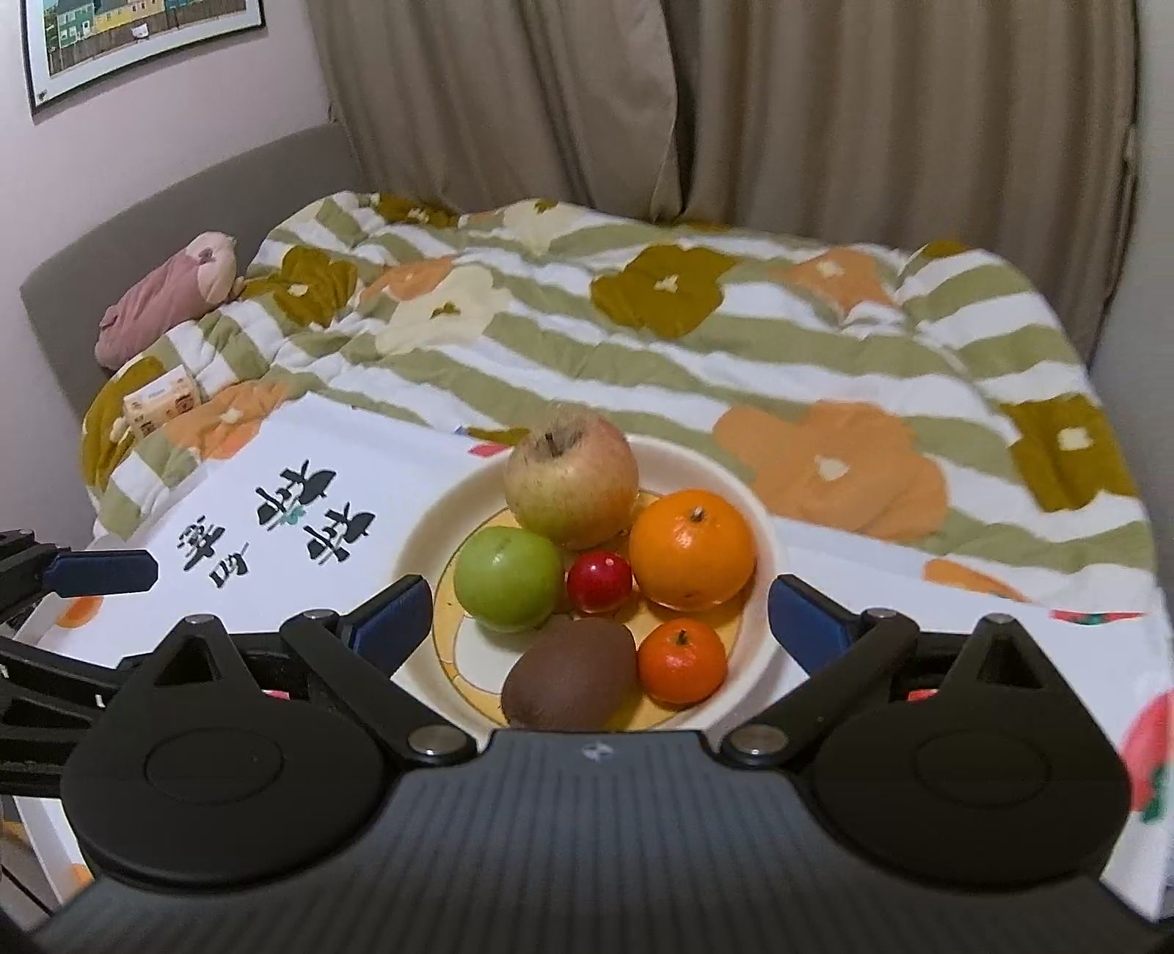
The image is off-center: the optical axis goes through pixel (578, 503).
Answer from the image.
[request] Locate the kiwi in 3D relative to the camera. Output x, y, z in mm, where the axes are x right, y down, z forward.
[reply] (-10, 89, 208)
